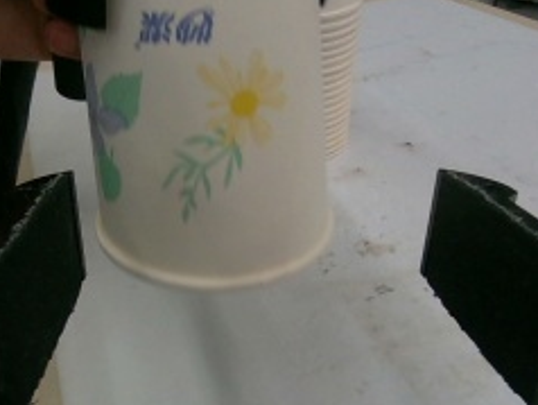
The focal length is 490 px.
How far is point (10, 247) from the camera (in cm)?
8.0
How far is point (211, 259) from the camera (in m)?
0.11
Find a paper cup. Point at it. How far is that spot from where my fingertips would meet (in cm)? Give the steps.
Where the fingertips would meet: pixel (253, 256), depth ~ 11.2 cm
Paper cup: pixel (202, 73), depth ~ 9.8 cm
Ahead = object depth - fingertip depth = 9.8 - 11.2 = -1.4 cm
Right of the fingertips ~ -1.1 cm
Down from the fingertips ~ -3.7 cm
Distance = sqrt(ahead**2 + right**2 + down**2) = sqrt((-1.4)**2 + (-1.1)**2 + (-3.7)**2) = 4.1 cm
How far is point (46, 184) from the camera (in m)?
0.10
